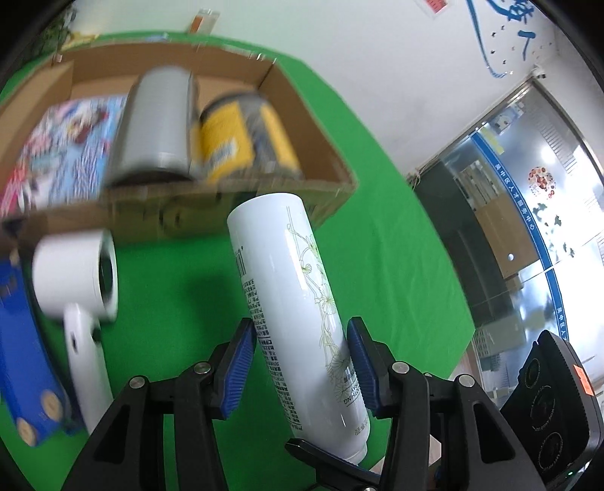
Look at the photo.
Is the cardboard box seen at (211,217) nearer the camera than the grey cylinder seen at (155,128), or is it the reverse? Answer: The grey cylinder is closer to the camera.
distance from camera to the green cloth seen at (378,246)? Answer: Approximately 32 cm.
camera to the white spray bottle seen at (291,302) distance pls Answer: Roughly 10 cm.
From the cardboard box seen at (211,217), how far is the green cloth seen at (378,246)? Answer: I'd say 23 cm.
